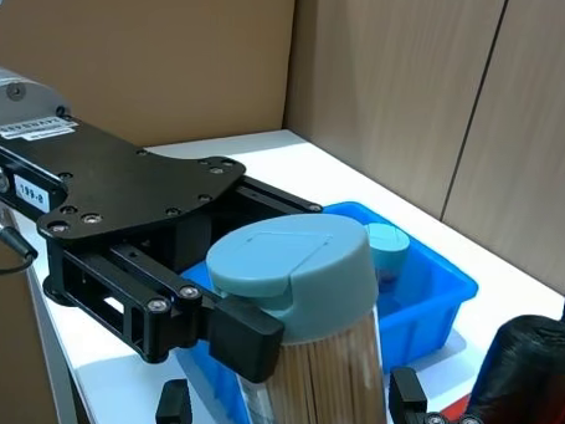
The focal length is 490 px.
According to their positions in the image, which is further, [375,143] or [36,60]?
[375,143]

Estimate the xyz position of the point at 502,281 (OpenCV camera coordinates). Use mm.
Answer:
(257, 82, 569)

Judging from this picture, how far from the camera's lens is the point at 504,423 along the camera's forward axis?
24.0cm

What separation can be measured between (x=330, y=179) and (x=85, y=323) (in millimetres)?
439

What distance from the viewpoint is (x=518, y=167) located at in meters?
0.574

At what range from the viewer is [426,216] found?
688mm

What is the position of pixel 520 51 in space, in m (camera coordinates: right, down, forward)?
(0.264, -0.177, 0.549)

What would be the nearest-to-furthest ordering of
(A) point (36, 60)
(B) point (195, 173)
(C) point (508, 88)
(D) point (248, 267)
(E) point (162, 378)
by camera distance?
(D) point (248, 267), (B) point (195, 173), (E) point (162, 378), (C) point (508, 88), (A) point (36, 60)

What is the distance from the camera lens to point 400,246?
441mm

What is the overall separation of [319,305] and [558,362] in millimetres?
153

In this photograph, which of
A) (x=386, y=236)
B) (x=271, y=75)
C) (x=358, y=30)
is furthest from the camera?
(x=271, y=75)

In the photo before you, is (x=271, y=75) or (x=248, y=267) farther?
(x=271, y=75)

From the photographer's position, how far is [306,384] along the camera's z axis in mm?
138

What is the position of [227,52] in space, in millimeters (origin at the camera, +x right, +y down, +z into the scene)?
(-88, -255, 798)

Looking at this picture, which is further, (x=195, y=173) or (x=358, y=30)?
(x=358, y=30)

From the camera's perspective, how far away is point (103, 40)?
682 mm

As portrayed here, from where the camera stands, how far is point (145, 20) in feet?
2.300

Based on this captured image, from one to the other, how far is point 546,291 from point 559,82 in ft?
0.757

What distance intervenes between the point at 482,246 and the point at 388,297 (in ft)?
0.749

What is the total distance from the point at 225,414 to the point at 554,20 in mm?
502

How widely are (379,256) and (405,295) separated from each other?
2.79 inches

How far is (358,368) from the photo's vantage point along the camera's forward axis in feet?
0.485

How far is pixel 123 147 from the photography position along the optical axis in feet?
0.650
